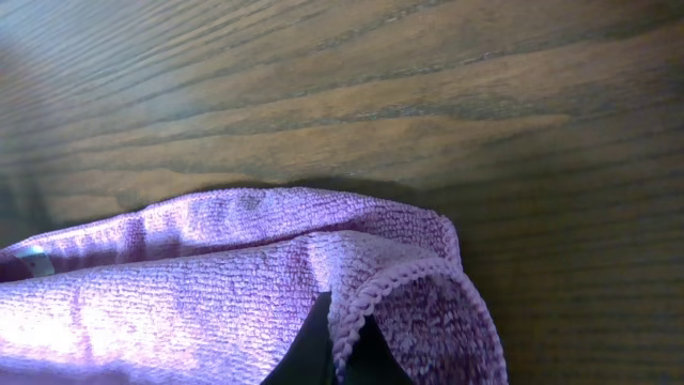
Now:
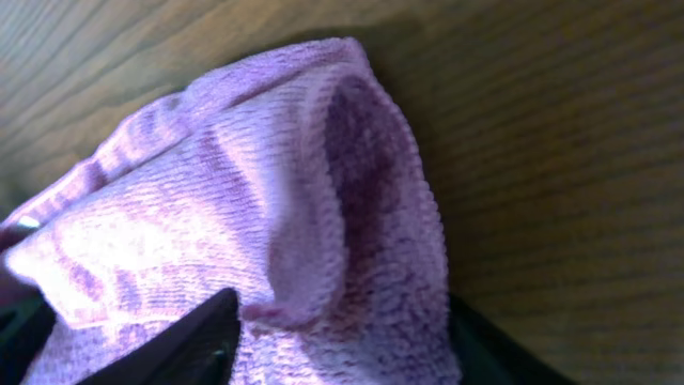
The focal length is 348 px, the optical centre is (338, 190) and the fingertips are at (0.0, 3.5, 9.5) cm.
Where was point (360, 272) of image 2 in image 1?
out of view
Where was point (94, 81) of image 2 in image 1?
[163, 142]
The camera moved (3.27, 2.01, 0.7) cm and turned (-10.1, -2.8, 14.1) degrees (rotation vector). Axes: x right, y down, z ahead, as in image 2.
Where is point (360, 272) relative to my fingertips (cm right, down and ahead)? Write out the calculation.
Same point in image 1: out of view, so can't triangulate
Estimated depth ≈ 8.7 cm
Right of the camera = (x − centre x) × depth ÷ focal length = (360 − 338) × 8.7 ÷ 348 = 0.5 cm
Down from the camera = (y − centre y) × depth ÷ focal length = (272 − 190) × 8.7 ÷ 348 = 2.0 cm
From the fingertips = (right, down, depth) − fingertips = (0.5, 2.0, 8.7) − (0.0, 3.5, 9.5) = (0.5, -1.5, -0.8) cm
Would closing now pinch that exact spot? maybe
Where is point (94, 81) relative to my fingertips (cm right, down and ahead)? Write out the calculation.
Same point in image 1: (163, 142)
Lens distortion: small
With the camera's turn undone = (163, 142) rotated by (10.1, 2.8, -14.1) degrees = (165, 123)
Parallax in x = 165 − 94 = 71 px
Pixels from centre = 165 − 338 = -173 px
Depth = (focal length × move right − pixels from centre × move ahead) ÷ parallax = (348 × 3.27 − (-173) × 0.7) ÷ 71 = (1137.96 − (-121.1)) ÷ 71 = 1259.06 ÷ 71 = 17.7 cm
Right of the camera ≈ -12.6 cm
Down from the camera ≈ -5.6 cm
From the fingertips = (right, down, depth) − fingertips = (-12.6, -5.6, 17.7) − (0.0, 3.5, 9.5) = (-12.6, -9.1, 8.2) cm
Would closing now pinch that exact spot? no
